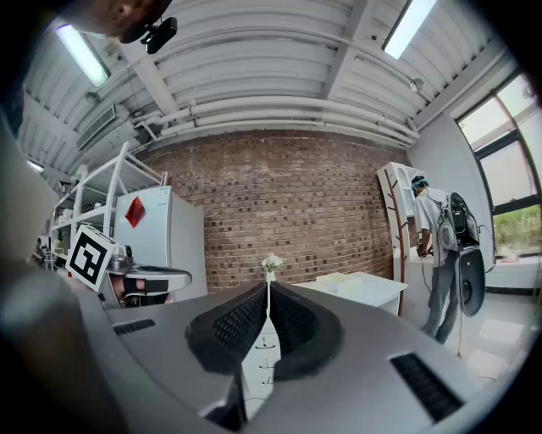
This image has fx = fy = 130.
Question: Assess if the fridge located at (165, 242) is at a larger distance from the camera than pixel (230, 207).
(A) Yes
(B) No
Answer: (B)

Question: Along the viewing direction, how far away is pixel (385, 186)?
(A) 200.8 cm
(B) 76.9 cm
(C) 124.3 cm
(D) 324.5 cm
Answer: (C)

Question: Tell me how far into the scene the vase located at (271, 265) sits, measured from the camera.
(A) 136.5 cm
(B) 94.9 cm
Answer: (B)

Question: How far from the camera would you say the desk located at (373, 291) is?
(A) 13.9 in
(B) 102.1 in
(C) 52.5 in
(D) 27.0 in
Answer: (D)

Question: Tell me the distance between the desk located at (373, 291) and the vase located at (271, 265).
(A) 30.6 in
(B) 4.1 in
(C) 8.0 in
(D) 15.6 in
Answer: (A)

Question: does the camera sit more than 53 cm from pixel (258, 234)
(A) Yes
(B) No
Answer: (A)

